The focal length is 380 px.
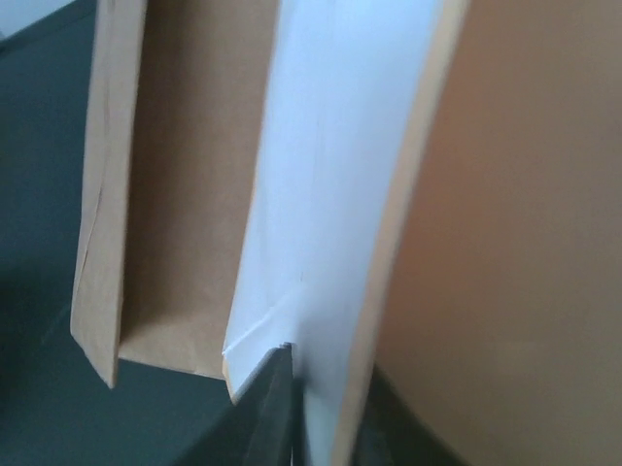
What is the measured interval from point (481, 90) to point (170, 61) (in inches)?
5.66

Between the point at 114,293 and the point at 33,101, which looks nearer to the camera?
the point at 114,293

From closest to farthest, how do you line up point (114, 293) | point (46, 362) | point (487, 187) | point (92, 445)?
point (487, 187) → point (114, 293) → point (92, 445) → point (46, 362)

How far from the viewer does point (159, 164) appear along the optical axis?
18.7 centimetres

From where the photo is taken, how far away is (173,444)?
0.625 ft

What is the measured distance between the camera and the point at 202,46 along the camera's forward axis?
174 millimetres

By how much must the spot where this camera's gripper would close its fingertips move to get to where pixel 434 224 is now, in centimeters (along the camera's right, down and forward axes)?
(3.8, -3.6, 2.6)

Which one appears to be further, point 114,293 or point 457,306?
point 114,293

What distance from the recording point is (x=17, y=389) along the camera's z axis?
289mm

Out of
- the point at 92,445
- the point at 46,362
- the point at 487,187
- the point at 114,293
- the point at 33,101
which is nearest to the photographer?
the point at 487,187

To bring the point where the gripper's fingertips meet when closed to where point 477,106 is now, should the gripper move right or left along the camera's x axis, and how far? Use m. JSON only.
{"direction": "right", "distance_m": 0.051}

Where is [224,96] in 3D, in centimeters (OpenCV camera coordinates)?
(-3.6, -6.1, 16.7)

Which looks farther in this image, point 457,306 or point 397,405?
point 457,306

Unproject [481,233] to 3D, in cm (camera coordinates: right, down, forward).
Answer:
(5.3, 0.0, 11.5)

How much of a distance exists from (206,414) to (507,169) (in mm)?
165

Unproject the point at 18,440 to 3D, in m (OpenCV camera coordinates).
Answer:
(-0.214, 0.153, 0.279)

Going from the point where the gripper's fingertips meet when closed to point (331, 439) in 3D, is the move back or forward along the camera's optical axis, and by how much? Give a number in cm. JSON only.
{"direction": "back", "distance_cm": 2.5}

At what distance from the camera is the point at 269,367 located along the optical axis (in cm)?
8.2

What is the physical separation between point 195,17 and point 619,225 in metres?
0.184

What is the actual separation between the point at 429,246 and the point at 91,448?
23.8 cm

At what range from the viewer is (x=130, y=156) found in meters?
0.162

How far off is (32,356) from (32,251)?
0.259 feet

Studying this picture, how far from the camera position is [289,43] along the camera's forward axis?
136 mm

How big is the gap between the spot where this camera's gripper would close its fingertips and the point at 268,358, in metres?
0.015

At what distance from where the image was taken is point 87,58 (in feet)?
0.884

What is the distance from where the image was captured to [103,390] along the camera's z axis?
0.745ft

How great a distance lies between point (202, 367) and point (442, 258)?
0.391 ft
